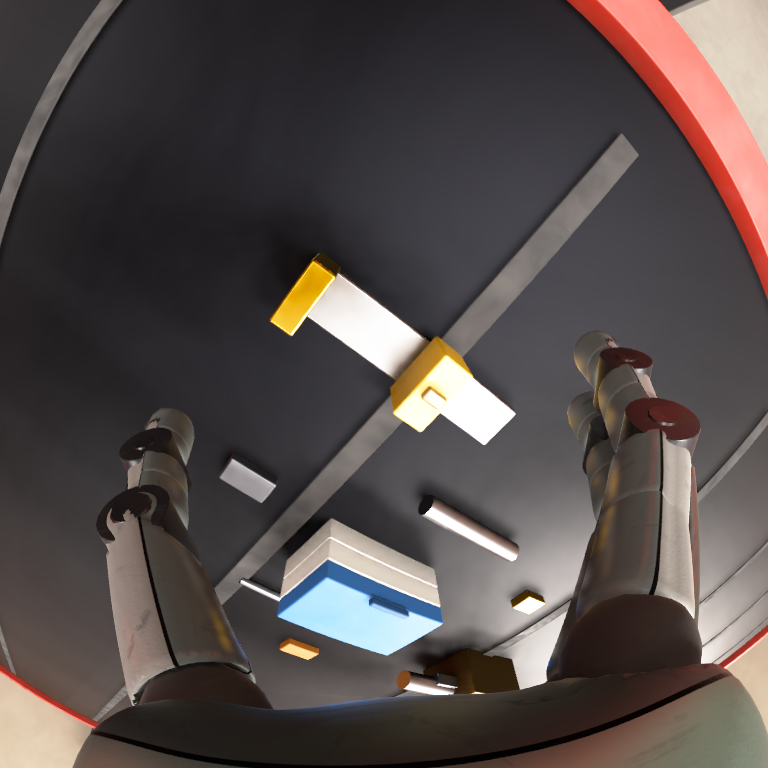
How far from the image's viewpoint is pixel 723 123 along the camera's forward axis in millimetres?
192

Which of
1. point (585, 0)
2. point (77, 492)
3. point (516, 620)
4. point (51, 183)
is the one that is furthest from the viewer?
point (516, 620)

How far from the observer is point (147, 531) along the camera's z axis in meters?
0.07

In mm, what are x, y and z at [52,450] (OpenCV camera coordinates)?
(-373, 75, 335)

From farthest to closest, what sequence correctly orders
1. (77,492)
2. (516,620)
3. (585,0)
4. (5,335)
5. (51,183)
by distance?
(516,620), (77,492), (5,335), (51,183), (585,0)

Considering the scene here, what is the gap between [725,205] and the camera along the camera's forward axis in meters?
0.25

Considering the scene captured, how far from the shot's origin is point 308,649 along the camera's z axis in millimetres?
480

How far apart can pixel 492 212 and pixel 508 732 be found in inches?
11.41

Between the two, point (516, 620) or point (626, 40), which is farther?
point (516, 620)

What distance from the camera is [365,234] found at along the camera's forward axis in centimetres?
26.5

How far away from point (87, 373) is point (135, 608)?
345 millimetres

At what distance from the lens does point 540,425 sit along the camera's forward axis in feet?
1.11

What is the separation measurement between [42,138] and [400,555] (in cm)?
53.6

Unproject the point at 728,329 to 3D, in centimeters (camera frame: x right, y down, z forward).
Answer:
(35.9, -5.7, 30.3)

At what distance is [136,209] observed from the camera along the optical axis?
244mm

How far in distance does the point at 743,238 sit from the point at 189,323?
51.6 centimetres

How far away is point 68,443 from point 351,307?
1.124ft

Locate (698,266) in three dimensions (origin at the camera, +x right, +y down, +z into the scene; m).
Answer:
(0.290, -0.108, 0.276)

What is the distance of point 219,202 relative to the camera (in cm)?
24.9

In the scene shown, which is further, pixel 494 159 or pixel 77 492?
pixel 77 492

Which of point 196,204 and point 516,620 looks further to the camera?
point 516,620

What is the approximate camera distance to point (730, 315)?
0.30m

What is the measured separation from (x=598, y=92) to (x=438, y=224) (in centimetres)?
17.5
